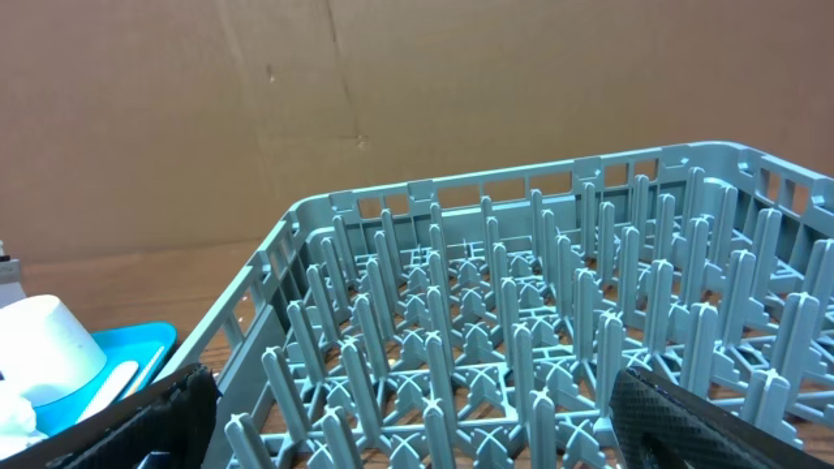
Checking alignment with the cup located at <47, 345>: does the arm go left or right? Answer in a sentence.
To grasp the cup located at <47, 345>, the jaws have to slide left.

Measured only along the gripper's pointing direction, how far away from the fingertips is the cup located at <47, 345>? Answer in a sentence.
Only counting the approach direction, the cup located at <47, 345> is forward of the fingertip plane by 22.8 centimeters.

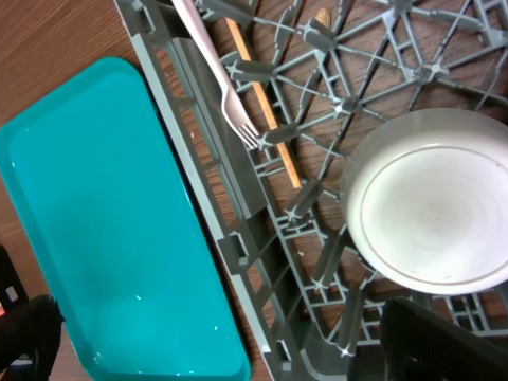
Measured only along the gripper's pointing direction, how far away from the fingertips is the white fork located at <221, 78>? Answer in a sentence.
Only counting the approach direction, the white fork located at <221, 78> is forward of the fingertip plane by 23.5 centimeters.

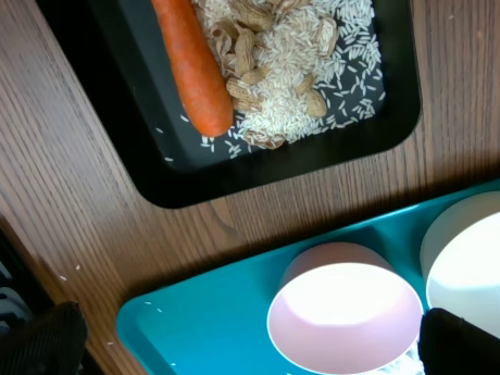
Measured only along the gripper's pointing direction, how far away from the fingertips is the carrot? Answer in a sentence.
Only counting the approach direction, the carrot is forward of the fingertip plane by 15.5 centimeters.

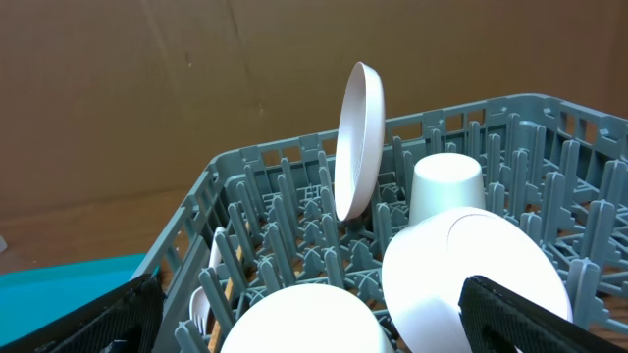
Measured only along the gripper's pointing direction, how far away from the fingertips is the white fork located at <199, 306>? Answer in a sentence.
Only counting the approach direction, the white fork located at <199, 306> is forward of the fingertip plane by 16.4 centimeters.

